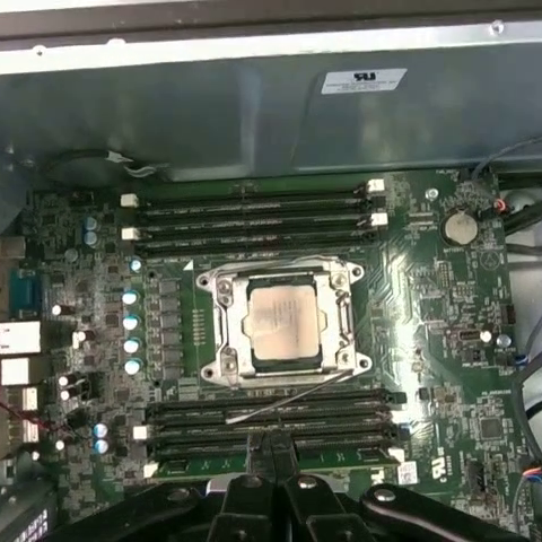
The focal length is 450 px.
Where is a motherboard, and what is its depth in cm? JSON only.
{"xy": [208, 302], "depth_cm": 27.4}
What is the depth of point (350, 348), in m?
0.269
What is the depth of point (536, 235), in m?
0.296
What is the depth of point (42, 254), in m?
0.274
